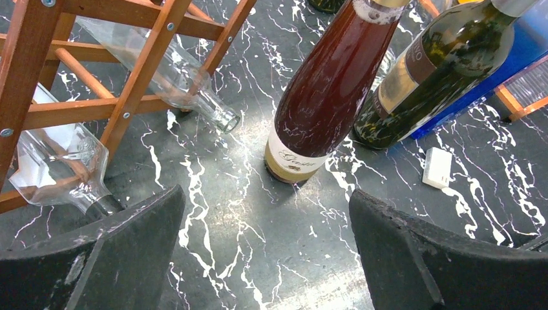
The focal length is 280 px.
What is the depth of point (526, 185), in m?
0.426
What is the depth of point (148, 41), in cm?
25.4
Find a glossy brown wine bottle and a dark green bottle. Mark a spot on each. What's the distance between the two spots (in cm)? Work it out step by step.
Glossy brown wine bottle: at (329, 84), depth ≈ 21.3 cm
Dark green bottle: at (459, 51), depth ≈ 24.1 cm
Gap across the image ≈ 12.6 cm
Depth gap = 24.1 − 21.3 = 2.8 cm
Total distance = √(gap across the image² + depth gap²) = √(12.6² + 2.8²) = 12.9 cm
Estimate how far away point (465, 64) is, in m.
0.246
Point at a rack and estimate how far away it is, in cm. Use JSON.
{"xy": [35, 45], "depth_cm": 17.7}
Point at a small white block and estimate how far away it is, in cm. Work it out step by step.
Position in the image: (436, 174)
Opposite edges: (425, 166), (450, 170)
Apparent span = √((450 − 425)² + (170 − 166)²) = 25 px
Physical span ≈ 3.6 cm
Depth = focal length × physical span ÷ apparent span = 280 × 3.6 ÷ 25 = 40.3 cm
